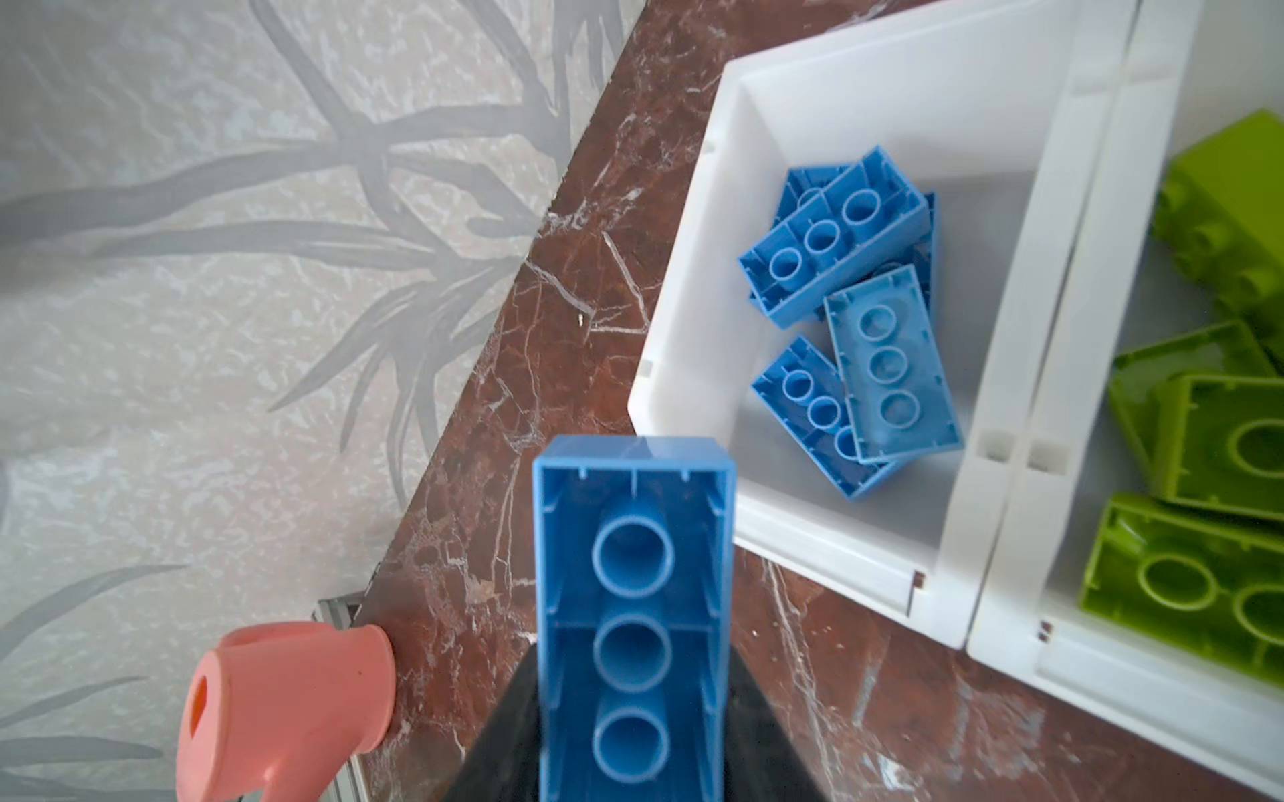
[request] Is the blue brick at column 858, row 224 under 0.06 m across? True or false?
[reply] true
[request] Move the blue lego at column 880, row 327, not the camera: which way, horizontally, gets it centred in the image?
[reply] left
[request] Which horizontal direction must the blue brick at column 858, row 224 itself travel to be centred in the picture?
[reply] left
